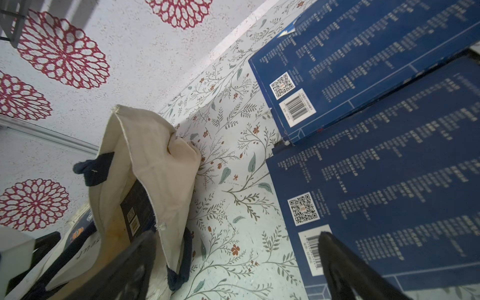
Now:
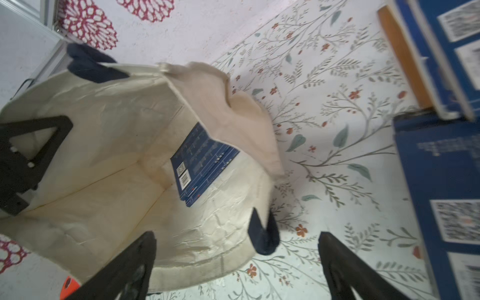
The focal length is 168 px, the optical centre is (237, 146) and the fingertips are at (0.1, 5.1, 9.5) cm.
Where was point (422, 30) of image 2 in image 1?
[265, 92]
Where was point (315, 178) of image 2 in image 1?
[239, 201]
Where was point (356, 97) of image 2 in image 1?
[257, 131]
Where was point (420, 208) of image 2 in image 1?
[283, 207]
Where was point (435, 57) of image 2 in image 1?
[274, 108]
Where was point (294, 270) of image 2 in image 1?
[234, 287]
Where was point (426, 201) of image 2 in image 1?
[286, 201]
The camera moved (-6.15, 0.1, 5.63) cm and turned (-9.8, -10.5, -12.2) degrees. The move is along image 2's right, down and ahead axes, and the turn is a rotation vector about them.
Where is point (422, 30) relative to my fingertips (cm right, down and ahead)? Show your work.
Match in image 1: (265, 92)
Lens distortion: small
Without the rotation = (265, 92) rotated by (9.8, 10.5, 12.2) degrees = (317, 66)
Disparity in x = 317 - 422 = -105 px
Pixels from centre = 317 - 237 = 80 px
Depth = (focal length * move right - pixels from centre * move ahead) / disparity = (168 * (-6.15) - 80 * 5.63) / (-105) = (-1033.2 - 450.4) / (-105) = -1483.6 / (-105) = 14.1 cm
Right of the camera: about 15.5 cm
Down from the camera: about -9.1 cm
From the fingertips = (right, down, depth) - fingertips = (15.5, -9.1, 14.1) - (0.1, 5.1, 9.5) = (15.4, -14.2, 4.6) cm
Between the fingers? no
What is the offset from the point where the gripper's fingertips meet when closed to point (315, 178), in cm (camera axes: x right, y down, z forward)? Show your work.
Match in image 1: (239, 201)
Lens distortion: small
Without the rotation = (239, 201) rotated by (9.8, 10.5, 12.2) degrees = (261, 174)
Disparity in x = 261 - 315 = -54 px
Pixels from centre = 261 - 237 = 24 px
Depth = (focal length * move right - pixels from centre * move ahead) / disparity = (168 * (-6.15) - 24 * 5.63) / (-54) = (-1033.2 - 135.12) / (-54) = -1168.32 / (-54) = 21.6 cm
Right of the camera: about 9.9 cm
Down from the camera: about 3.8 cm
From the fingertips = (right, down, depth) - fingertips = (9.9, 3.8, 21.6) - (0.1, 5.1, 9.5) = (9.8, -1.3, 12.1) cm
Between the fingers? no
